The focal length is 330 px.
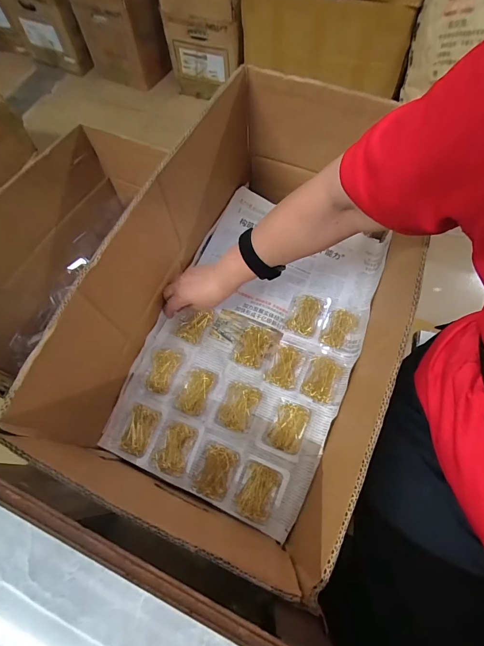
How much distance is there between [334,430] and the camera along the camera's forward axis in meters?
0.464

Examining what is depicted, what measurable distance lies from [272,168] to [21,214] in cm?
63.2

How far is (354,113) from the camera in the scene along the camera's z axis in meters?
0.513

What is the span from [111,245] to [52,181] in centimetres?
63.6

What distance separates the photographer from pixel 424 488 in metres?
0.355

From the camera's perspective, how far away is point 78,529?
8.86 inches

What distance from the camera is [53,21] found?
1820 mm

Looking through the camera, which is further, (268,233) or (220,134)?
(220,134)

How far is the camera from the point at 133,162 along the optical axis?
86.6 centimetres

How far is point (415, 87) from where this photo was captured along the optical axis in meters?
1.130

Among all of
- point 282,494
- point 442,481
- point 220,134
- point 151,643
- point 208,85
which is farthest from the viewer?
point 208,85

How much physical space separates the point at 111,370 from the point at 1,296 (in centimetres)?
55.2

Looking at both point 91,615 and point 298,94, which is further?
point 298,94

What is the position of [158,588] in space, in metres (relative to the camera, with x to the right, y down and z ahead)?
(-0.052, 0.164, 0.203)

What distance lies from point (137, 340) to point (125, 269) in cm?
13.6

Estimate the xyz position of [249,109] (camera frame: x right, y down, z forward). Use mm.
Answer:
(13, -351, 559)

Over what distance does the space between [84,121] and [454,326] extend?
2162mm

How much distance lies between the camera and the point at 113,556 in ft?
0.704

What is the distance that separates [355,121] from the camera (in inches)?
20.64

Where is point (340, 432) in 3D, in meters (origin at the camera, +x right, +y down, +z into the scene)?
(0.137, 0.152, 0.455)

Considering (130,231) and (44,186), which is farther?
(44,186)

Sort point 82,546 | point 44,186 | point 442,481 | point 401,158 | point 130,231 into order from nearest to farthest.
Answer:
1. point 82,546
2. point 401,158
3. point 442,481
4. point 130,231
5. point 44,186

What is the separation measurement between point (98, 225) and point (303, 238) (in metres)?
0.840
